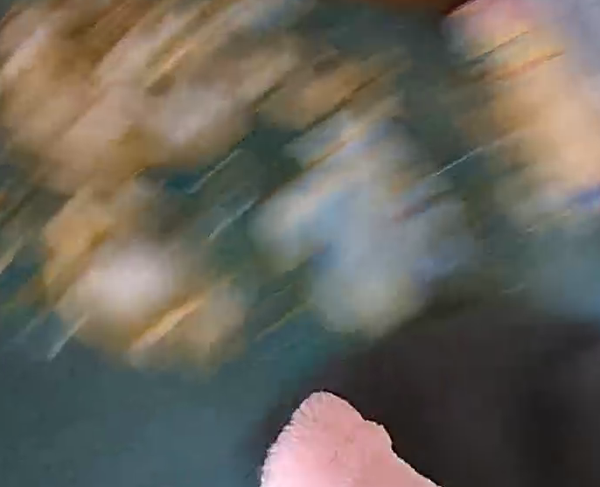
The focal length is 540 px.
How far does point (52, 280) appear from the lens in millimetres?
268

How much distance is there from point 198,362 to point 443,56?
23.97 inches

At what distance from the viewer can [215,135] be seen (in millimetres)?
391

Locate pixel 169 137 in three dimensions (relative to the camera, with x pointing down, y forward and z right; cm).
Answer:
(-7.6, 36.4, -9.2)

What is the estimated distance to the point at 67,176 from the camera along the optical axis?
0.304 metres

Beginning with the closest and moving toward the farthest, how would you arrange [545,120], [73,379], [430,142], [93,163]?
[73,379]
[93,163]
[430,142]
[545,120]

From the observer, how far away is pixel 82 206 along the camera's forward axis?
0.300 metres

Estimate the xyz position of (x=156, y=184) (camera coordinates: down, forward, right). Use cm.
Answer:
(-4.1, 33.9, -9.2)

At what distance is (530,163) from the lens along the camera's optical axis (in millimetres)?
727

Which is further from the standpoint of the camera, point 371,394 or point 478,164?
point 478,164

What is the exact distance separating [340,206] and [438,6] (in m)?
0.552

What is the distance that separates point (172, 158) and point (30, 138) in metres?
0.100

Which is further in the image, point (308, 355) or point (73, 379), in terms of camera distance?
point (308, 355)

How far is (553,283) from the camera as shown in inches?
22.78

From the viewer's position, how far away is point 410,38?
27.40 inches

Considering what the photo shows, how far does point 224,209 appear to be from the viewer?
1.189 ft

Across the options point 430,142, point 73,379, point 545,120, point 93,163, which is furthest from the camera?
point 545,120

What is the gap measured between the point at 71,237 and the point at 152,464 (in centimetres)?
13.2

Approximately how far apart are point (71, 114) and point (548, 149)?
2.277 ft

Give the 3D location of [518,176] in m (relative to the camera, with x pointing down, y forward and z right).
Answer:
(-0.099, 0.675, 0.283)

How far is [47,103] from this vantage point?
319 mm

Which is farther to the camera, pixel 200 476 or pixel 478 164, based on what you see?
pixel 478 164

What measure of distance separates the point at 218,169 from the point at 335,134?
0.458 feet
